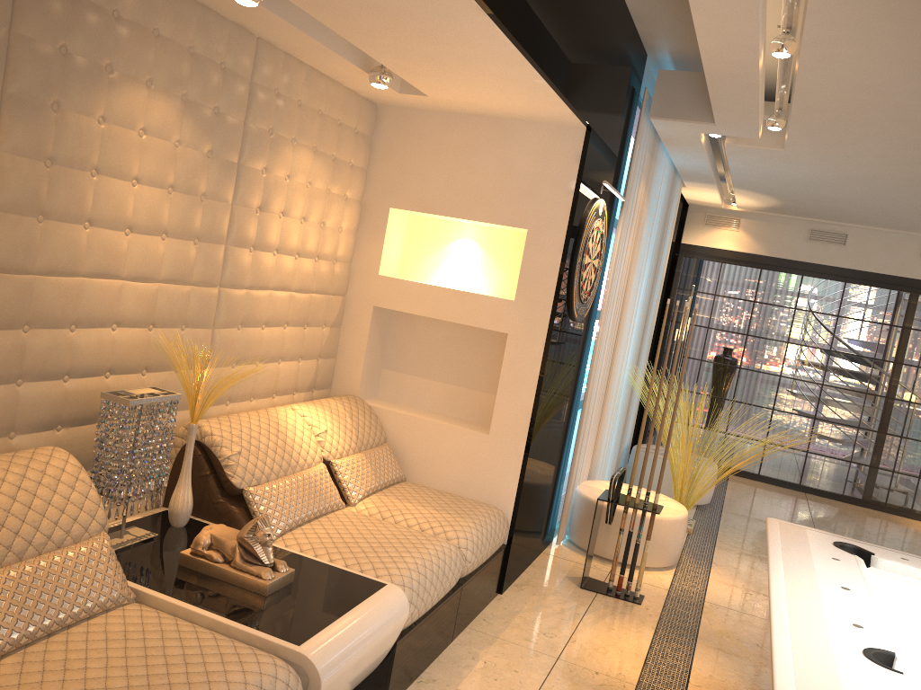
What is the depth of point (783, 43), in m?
3.249
